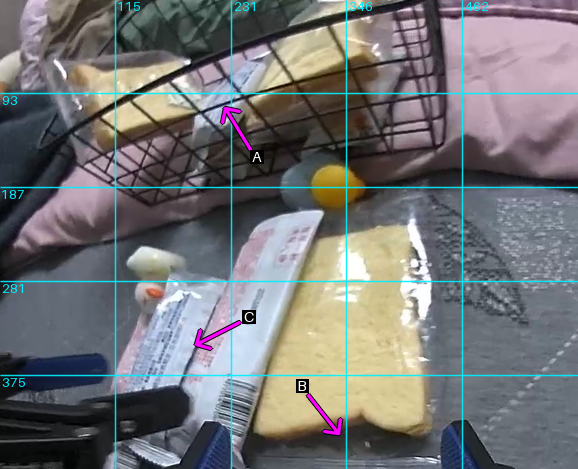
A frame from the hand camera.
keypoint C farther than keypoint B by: 4.7 cm
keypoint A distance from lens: 25.7 cm
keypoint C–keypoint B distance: 9.6 cm
